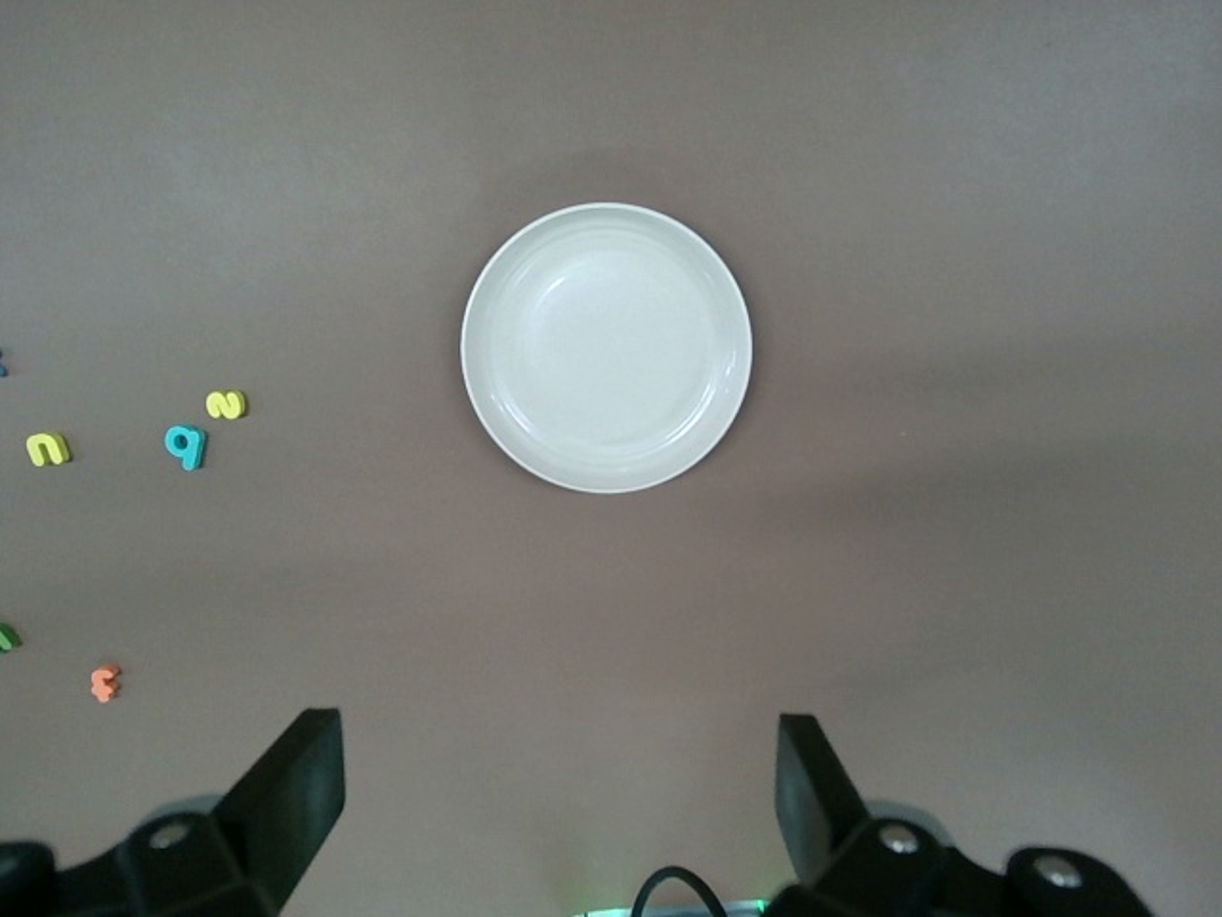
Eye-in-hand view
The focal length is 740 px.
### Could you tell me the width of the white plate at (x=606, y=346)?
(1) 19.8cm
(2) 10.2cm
(1) 19.8cm

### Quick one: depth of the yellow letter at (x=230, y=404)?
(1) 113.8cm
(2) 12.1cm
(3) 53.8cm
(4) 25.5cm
(3) 53.8cm

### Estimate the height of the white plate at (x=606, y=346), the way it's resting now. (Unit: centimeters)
1.8cm.

